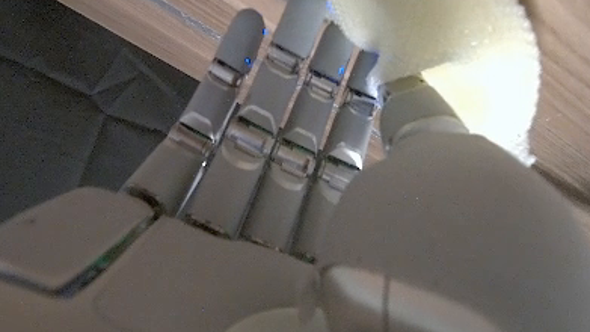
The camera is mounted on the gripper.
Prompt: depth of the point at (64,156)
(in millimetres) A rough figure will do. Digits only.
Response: 469

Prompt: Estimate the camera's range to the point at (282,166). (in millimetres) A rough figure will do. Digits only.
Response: 113

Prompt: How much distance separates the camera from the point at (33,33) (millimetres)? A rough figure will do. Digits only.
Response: 450

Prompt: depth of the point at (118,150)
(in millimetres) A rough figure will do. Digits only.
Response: 485

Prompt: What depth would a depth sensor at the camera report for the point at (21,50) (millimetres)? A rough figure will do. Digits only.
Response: 447

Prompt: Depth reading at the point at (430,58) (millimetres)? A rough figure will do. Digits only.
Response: 108

